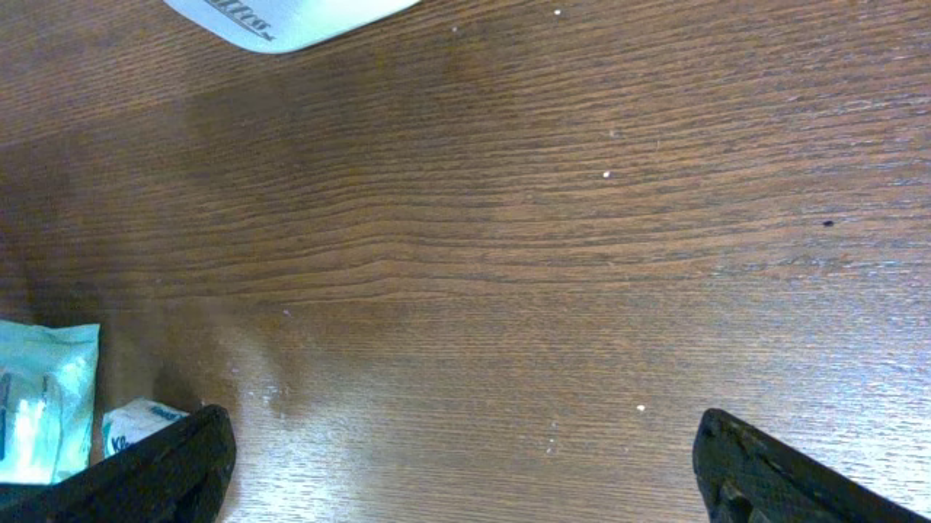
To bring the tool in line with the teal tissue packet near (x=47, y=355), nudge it left.
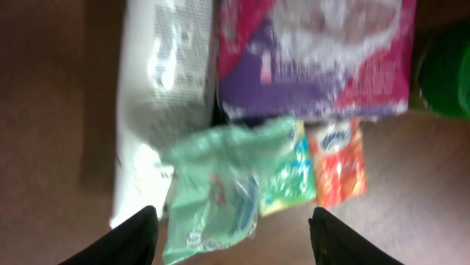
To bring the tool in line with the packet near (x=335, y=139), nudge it right.
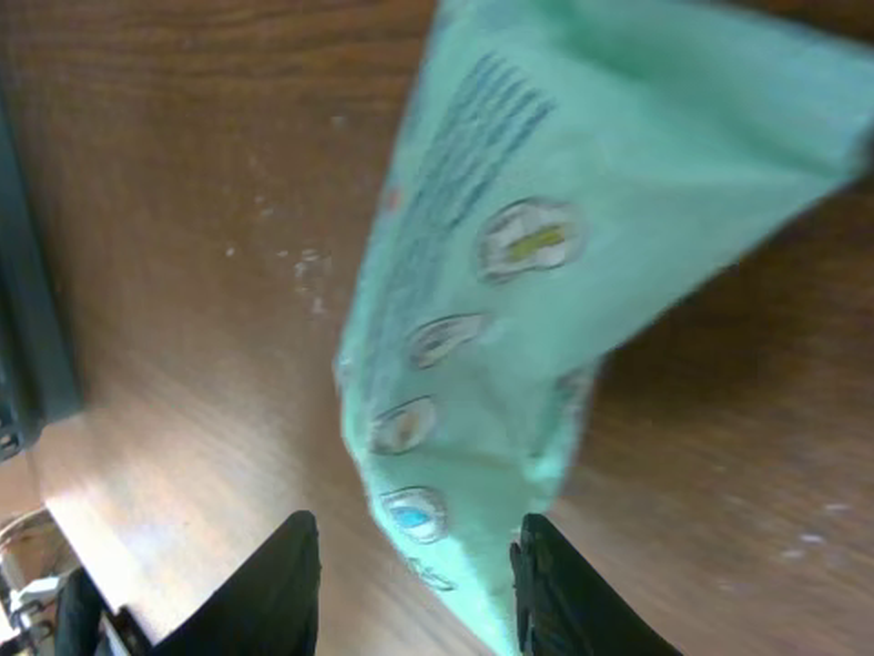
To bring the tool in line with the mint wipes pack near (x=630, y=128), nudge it right.
